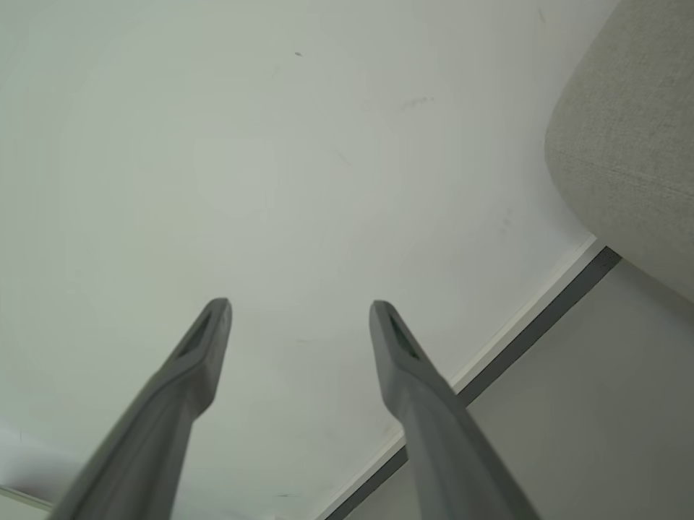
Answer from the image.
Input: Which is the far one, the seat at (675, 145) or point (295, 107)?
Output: Point (295, 107), it's more distant.
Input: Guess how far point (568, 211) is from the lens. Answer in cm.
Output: Maybe 58.3 centimetres.
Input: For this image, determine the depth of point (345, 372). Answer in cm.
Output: I'd estimate 69.0 centimetres.
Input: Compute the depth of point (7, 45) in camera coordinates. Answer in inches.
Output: It's roughly 16.3 inches from the lens.
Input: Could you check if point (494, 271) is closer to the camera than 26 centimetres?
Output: no
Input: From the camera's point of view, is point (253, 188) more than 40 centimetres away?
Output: yes
